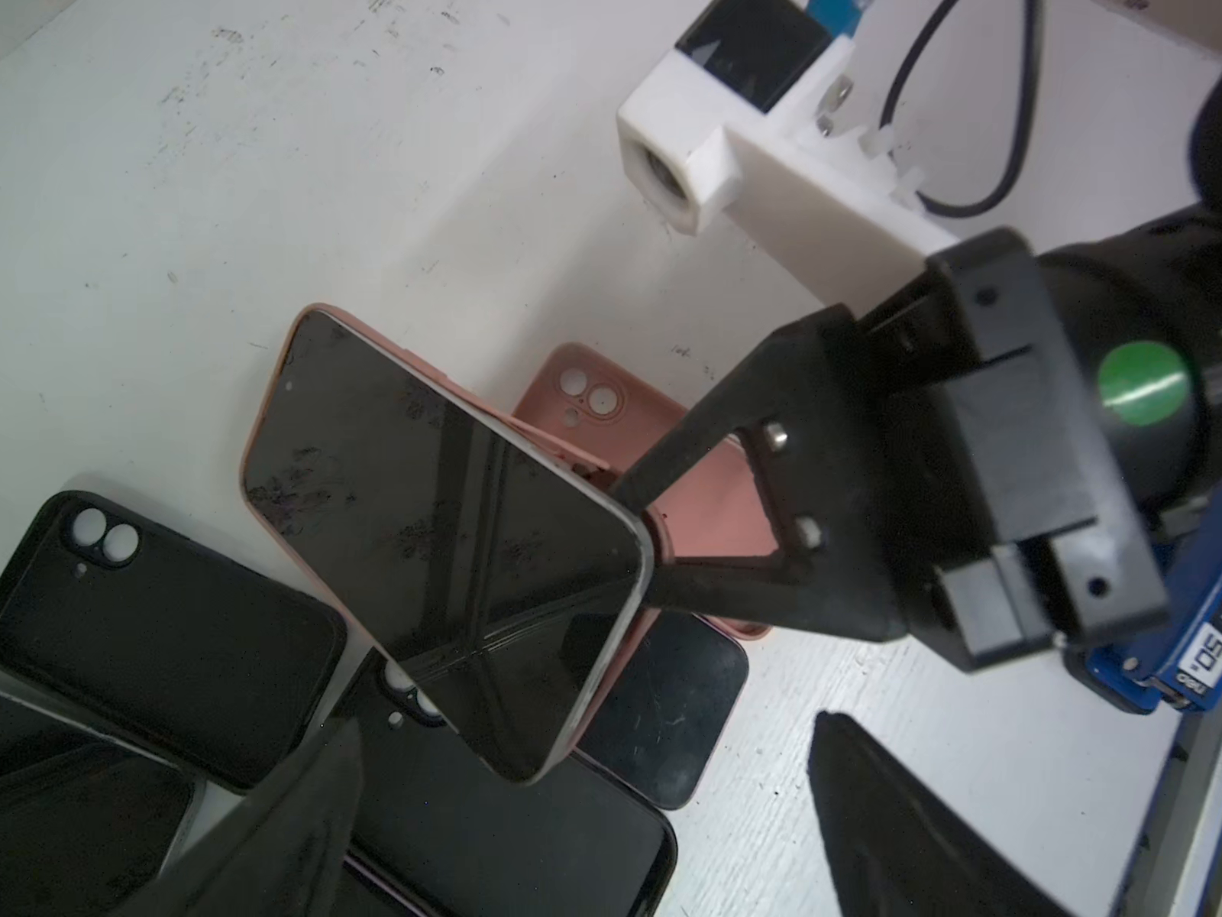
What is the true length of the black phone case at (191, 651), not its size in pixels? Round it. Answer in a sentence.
The actual length of the black phone case at (191, 651) is close to 15 cm.
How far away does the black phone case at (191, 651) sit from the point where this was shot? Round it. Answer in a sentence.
From the lens, the black phone case at (191, 651) is about 23 cm away.
